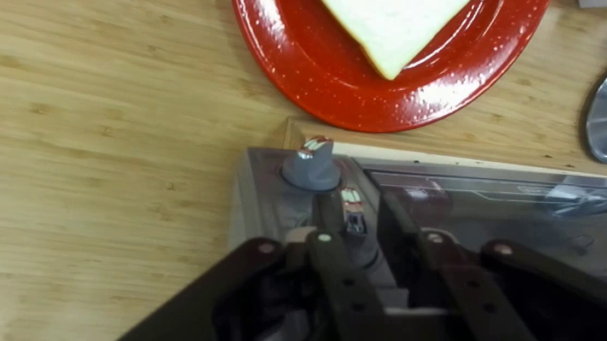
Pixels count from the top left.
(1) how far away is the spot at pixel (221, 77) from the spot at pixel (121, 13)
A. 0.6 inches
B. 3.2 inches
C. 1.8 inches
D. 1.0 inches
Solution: B. 3.2 inches
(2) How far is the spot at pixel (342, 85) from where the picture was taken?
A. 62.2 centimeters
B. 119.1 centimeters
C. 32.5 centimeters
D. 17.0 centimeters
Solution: C. 32.5 centimeters
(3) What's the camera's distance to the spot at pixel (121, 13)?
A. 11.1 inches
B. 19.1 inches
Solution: A. 11.1 inches
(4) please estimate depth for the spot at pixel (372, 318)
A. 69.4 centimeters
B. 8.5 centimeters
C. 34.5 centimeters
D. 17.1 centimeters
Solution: B. 8.5 centimeters
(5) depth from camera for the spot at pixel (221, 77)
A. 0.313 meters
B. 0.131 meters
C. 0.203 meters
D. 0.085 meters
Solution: A. 0.313 meters
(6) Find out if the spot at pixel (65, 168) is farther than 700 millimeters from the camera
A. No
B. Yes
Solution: A. No
